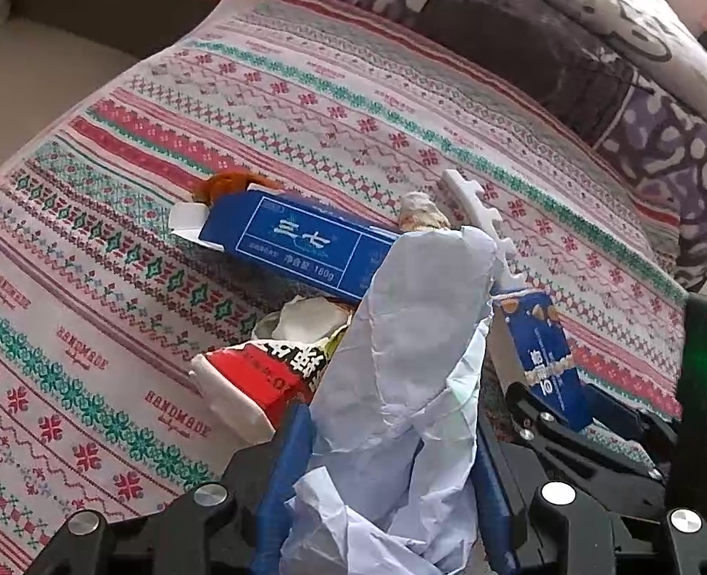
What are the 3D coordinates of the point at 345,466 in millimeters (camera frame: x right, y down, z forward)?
(-2, 44, 102)

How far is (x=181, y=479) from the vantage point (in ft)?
0.658

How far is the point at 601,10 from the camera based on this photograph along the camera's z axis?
0.424 meters

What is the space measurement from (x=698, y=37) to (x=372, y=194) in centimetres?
245.7

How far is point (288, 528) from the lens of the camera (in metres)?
0.083

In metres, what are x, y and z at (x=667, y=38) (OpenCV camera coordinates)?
(0.434, -0.363, 0.427)

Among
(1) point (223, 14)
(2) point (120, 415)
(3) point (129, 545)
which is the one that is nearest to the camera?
(3) point (129, 545)

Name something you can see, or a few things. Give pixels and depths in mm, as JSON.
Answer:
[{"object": "crumpled pale blue paper sheet", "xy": [408, 402], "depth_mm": 106}]

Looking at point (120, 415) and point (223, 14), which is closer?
point (120, 415)

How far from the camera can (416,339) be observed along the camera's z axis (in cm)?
11.5

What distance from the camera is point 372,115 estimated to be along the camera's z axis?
353 mm

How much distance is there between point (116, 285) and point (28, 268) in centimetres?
6.9

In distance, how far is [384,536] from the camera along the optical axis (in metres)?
0.081

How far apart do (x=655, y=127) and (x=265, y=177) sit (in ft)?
1.520

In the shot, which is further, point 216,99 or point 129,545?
point 216,99

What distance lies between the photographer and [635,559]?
57 millimetres

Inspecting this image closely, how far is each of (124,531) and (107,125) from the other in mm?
326

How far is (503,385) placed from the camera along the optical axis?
246 millimetres
